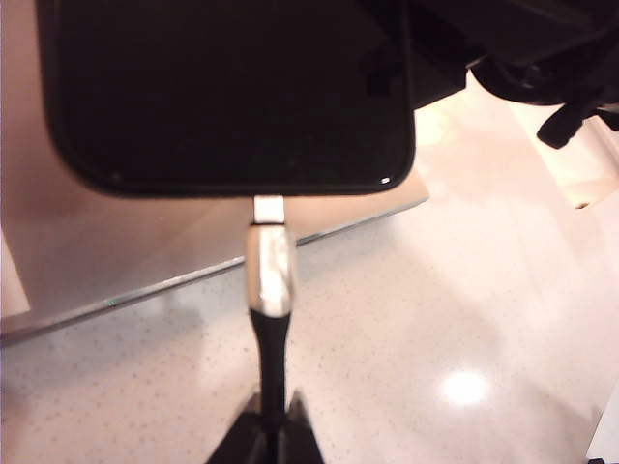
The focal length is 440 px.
The additional distance from the camera to the spot at (110, 431), beyond the spot at (239, 39), is 5.4 cm.
From where the picture was taken, the flat black phone at (231, 92) is about 8.4 cm away.
The distance from the spot at (234, 72) to the flat black phone at (231, 92) is 0.4 cm.
Of the spot at (234, 72) and the spot at (88, 394), the shallower in depth is the spot at (234, 72).
